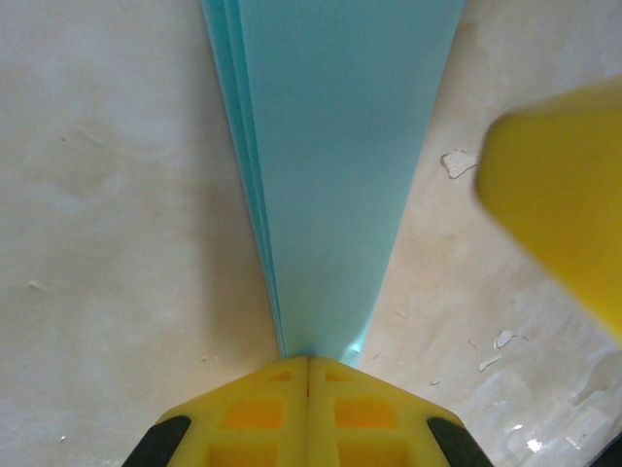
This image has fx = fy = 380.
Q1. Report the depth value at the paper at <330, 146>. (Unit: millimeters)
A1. Around 76 mm.

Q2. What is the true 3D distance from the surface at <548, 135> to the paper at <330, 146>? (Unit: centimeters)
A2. Best guess: 4 cm.

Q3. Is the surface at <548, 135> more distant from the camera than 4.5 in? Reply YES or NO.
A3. NO.

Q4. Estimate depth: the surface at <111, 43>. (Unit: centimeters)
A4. That's 6 cm.

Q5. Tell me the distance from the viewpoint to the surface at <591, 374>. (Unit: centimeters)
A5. Roughly 18 cm from the viewpoint.

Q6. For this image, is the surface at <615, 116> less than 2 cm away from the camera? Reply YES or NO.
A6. NO.

